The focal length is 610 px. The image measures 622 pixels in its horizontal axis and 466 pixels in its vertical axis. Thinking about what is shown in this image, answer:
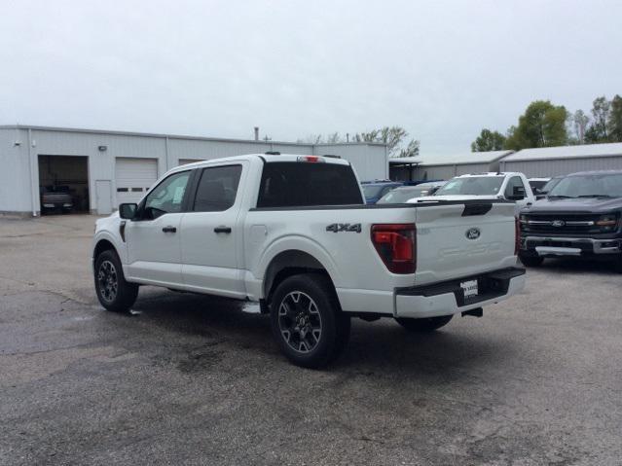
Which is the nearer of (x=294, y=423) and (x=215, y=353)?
(x=294, y=423)

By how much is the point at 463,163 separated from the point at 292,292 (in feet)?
137

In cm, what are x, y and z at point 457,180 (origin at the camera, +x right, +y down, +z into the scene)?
(354, -127, 1487)

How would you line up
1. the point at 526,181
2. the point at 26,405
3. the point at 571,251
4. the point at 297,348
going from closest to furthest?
1. the point at 26,405
2. the point at 297,348
3. the point at 571,251
4. the point at 526,181

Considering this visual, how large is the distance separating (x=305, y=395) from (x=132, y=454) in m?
1.51

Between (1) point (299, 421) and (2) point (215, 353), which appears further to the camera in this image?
(2) point (215, 353)

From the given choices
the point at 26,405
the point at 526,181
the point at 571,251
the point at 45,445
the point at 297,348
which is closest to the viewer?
the point at 45,445

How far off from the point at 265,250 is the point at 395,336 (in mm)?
1931

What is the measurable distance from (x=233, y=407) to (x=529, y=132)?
69.5 metres

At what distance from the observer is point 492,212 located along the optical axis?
18.9 feet

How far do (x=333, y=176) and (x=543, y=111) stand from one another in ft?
219

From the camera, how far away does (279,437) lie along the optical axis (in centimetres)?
416

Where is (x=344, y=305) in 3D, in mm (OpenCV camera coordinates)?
(283, 624, 5242)

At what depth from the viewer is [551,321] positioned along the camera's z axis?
7.34 metres

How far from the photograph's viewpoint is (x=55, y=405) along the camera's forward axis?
478 centimetres

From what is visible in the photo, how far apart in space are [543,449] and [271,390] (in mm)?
2156

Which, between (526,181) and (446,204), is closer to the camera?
(446,204)

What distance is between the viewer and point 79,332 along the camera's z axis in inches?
281

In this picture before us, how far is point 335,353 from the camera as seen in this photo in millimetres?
5441

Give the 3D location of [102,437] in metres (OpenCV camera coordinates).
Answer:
(-1.42, 1.39, 4.18)

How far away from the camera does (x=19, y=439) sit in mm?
4142

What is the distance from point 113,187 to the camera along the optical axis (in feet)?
99.2

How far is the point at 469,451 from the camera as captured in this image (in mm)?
3902
